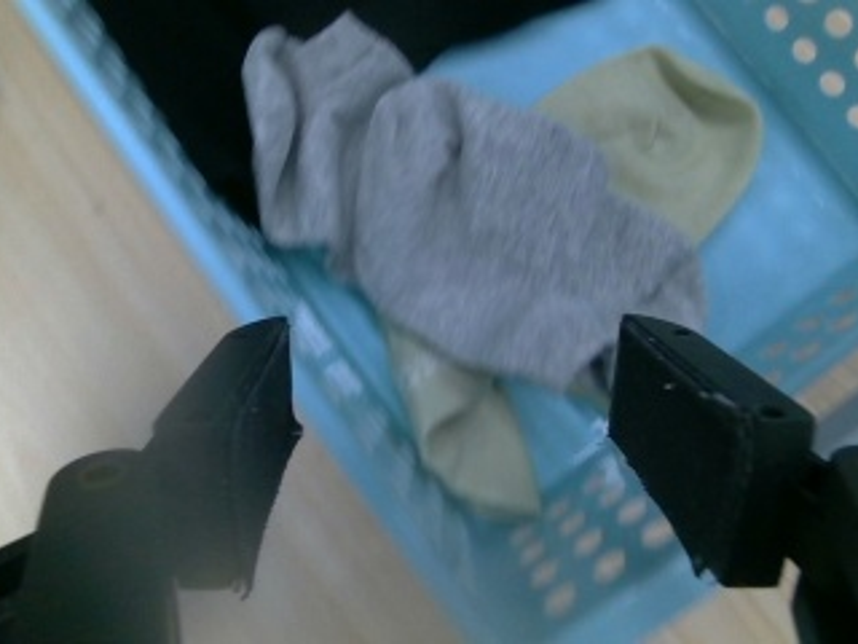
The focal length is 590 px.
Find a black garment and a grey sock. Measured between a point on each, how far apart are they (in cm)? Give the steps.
Black garment: pixel (183, 52), depth: about 20.3 cm
Grey sock: pixel (492, 229), depth: about 20.4 cm
Difference in the image plane: about 12.5 cm
Depth difference = 20.4 - 20.3 = 0.1 cm
Distance = sqrt(difference in the image plane^2 + depth difference^2) = sqrt(12.5^2 + 0.1^2) = 12.5 cm
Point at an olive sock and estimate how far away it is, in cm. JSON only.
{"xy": [658, 127], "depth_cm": 21.7}
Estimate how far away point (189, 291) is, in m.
0.227
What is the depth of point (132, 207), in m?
0.231
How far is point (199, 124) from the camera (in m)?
0.187
